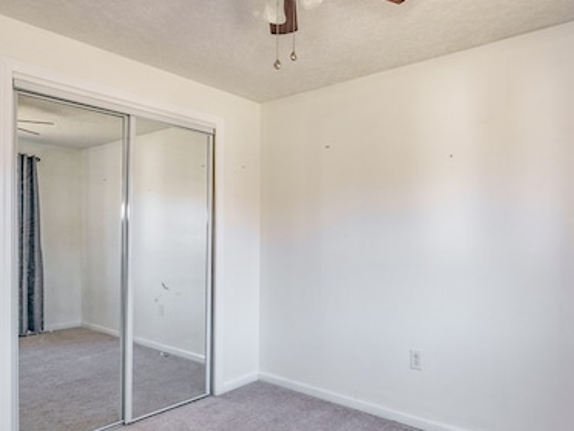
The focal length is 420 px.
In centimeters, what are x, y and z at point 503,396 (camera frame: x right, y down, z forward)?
(127, 106, 226)

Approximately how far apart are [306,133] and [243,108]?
617 mm

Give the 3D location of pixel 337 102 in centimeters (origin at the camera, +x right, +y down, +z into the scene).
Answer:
(41, -85, 323)

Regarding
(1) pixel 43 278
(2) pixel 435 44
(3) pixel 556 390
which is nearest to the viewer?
(3) pixel 556 390

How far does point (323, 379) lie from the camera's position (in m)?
3.25

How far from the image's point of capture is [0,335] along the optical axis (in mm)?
2467

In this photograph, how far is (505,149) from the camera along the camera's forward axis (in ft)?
7.56

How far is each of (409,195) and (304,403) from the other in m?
1.74

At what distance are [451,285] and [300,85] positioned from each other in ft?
6.15

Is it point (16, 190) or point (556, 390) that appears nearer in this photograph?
point (556, 390)

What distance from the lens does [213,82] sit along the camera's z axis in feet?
11.0

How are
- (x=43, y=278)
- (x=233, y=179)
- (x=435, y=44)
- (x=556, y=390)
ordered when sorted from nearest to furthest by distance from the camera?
1. (x=556, y=390)
2. (x=435, y=44)
3. (x=43, y=278)
4. (x=233, y=179)

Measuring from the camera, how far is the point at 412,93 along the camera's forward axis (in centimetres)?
276

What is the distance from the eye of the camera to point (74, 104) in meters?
2.84

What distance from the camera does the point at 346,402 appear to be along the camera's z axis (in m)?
3.06

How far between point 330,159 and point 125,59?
1.49 meters

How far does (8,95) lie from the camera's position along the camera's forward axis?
2.52 meters

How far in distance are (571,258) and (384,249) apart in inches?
46.6

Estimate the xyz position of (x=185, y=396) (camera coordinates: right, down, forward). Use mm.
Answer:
(-727, 1371, 3318)

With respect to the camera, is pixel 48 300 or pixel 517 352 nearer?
pixel 517 352

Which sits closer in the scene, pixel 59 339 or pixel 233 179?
pixel 59 339

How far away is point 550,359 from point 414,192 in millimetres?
1282

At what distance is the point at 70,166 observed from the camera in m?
2.98
